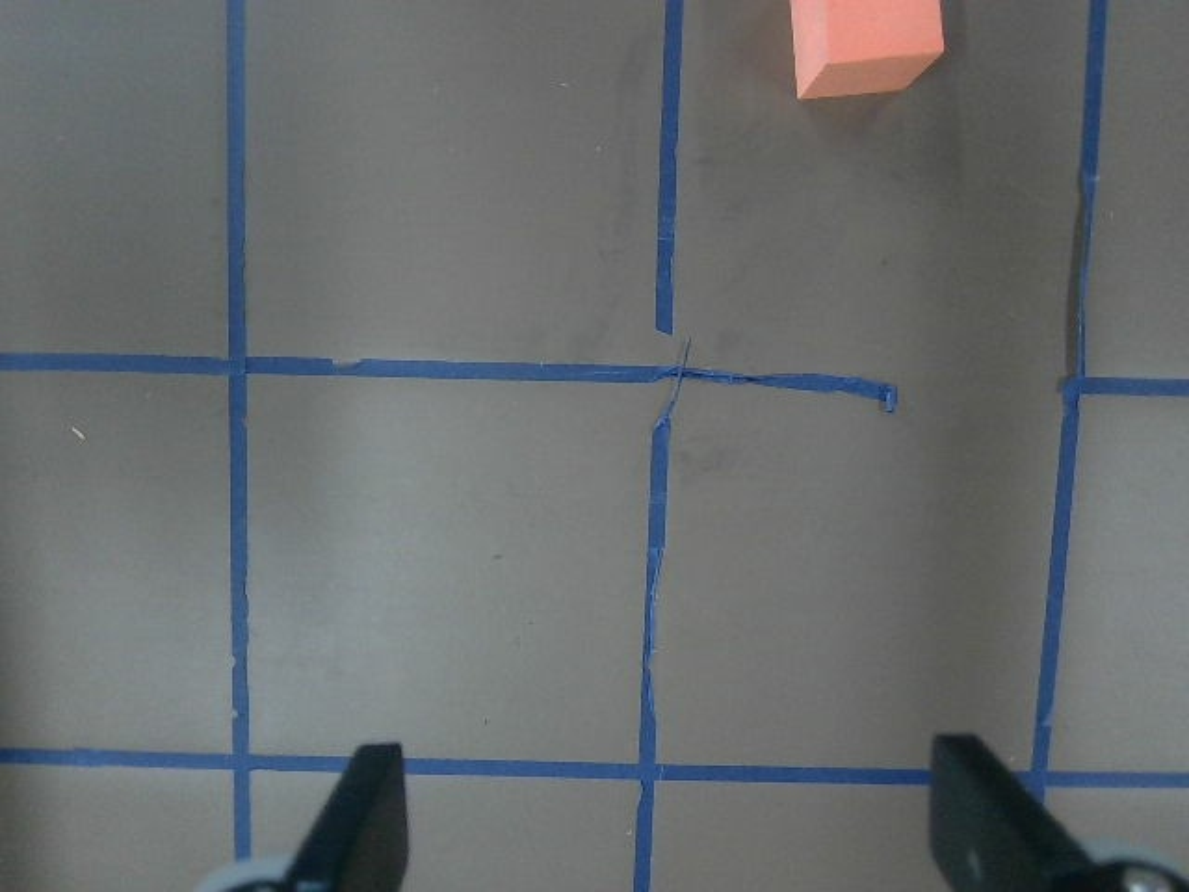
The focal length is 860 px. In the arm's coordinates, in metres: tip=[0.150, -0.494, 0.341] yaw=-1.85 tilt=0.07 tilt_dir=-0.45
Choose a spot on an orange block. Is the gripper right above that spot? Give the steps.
Orange block: pixel (857, 47)
Where the gripper would land: (618, 526)
Gap right in the picture ≈ 0.120 m
Gap up in the picture ≈ 0.241 m
Picture right, in the arm's axes = (cos(yaw), sin(yaw)) = (cos(-1.85), sin(-1.85)) = (-0.276, -0.961)
Picture up, in the arm's axes = (-sin(yaw), cos(yaw)) = (0.961, -0.276)
Move = gap right × picture right + gap up × picture up = 0.120 × (-0.276, -0.961) + 0.241 × (0.961, -0.276) = (0.198, -0.182) m
Goal = tip + move = (0.150, -0.494) + (0.198, -0.182) = (0.348, -0.676) m
Length of the move = √(0.198² + (-0.182)²) = 0.269 m
Lined up (within 0.02 m)? 0.269 ≥ 0.02, so no
